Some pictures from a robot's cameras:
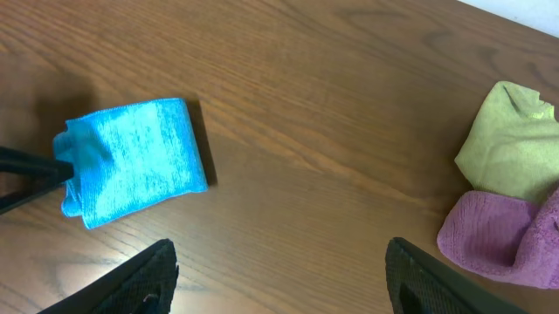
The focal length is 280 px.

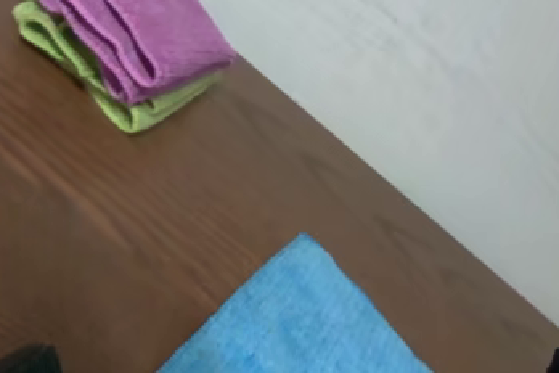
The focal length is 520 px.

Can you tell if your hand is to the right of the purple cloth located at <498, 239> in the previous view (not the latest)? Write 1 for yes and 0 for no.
0
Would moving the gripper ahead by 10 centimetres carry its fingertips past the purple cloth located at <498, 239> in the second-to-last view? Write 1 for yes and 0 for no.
0
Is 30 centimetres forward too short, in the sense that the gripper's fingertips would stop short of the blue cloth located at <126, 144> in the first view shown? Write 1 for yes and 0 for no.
0
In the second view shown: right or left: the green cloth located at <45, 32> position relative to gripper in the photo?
left
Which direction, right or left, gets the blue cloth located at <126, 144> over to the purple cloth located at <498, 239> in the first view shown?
right
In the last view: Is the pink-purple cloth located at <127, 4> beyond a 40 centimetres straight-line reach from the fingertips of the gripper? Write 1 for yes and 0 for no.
0
